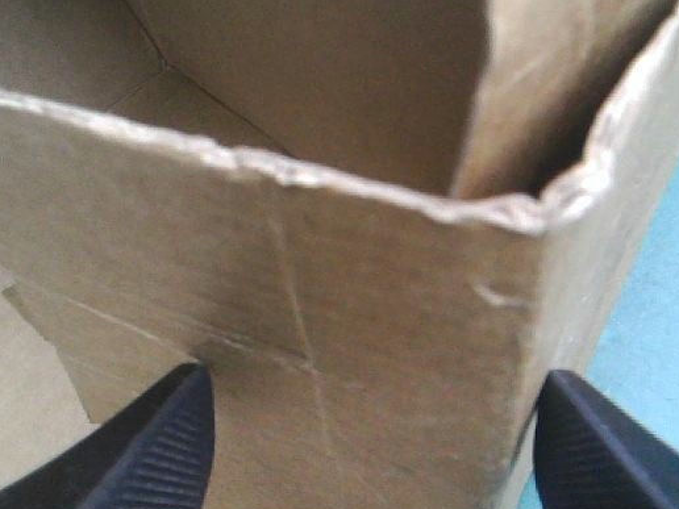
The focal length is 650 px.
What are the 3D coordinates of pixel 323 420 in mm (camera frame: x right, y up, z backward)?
(-3, -31, -123)

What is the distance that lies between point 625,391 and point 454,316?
184 mm

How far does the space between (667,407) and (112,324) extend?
196 mm

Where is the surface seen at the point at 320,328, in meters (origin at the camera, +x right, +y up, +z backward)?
(-0.003, -0.011, -0.101)

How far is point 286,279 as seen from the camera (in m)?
0.10

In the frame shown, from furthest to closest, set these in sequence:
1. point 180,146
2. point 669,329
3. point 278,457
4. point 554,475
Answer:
1. point 669,329
2. point 278,457
3. point 554,475
4. point 180,146

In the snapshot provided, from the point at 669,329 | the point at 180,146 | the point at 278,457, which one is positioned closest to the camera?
the point at 180,146

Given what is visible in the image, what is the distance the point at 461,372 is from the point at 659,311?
0.624 feet

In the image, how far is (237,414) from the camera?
0.456 ft

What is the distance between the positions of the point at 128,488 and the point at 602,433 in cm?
6.5

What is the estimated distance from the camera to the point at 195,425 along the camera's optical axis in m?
0.11

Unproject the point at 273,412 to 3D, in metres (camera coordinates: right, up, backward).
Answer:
(-0.013, -0.031, -0.131)

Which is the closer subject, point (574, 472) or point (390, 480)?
point (574, 472)

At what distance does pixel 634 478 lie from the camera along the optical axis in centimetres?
8.2

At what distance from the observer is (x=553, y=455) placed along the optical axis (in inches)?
4.30

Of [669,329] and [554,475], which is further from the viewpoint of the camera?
[669,329]

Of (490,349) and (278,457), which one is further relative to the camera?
(278,457)

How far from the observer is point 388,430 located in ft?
0.38

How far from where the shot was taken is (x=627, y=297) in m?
0.26

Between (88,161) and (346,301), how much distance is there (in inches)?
1.65

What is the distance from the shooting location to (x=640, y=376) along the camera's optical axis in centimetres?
24.1

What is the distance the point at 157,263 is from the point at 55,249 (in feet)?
0.09

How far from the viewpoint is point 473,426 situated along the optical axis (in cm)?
10.2
